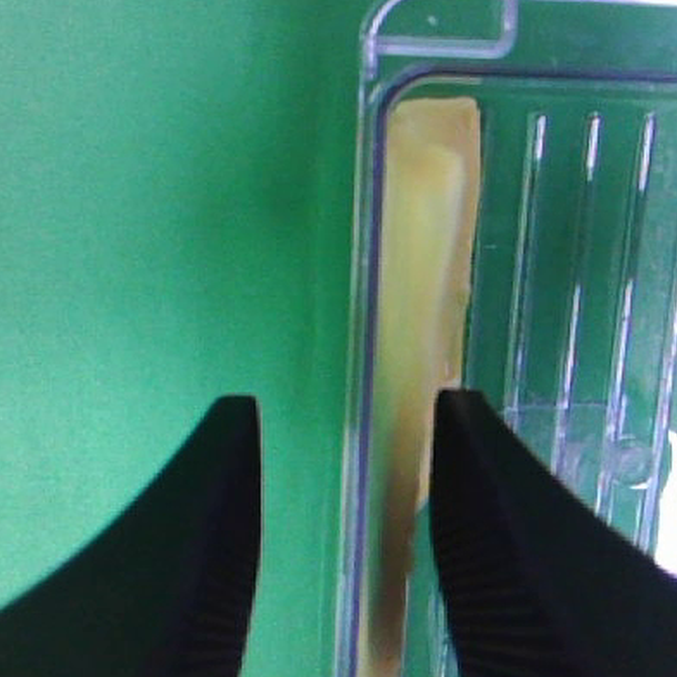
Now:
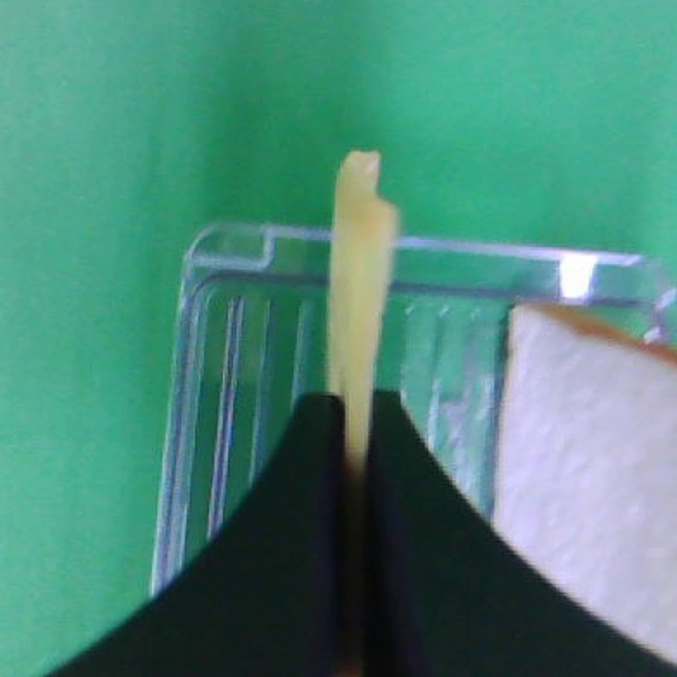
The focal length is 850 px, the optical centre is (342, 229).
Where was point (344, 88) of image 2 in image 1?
out of view
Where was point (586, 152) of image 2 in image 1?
out of view
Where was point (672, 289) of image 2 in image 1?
out of view
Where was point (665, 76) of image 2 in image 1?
out of view
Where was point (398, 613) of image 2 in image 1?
on the gripper
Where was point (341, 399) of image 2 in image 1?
on the gripper
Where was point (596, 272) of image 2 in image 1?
out of view
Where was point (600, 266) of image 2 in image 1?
out of view
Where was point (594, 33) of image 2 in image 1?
out of view
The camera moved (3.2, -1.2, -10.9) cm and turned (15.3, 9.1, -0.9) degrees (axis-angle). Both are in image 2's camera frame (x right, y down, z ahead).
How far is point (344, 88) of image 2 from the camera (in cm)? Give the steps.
Same point in image 1: out of view, so can't triangulate
Depth by eye ≈ 29.2 cm
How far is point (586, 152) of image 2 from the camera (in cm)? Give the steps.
Same point in image 1: out of view, so can't triangulate
Depth by eye ≈ 31.2 cm
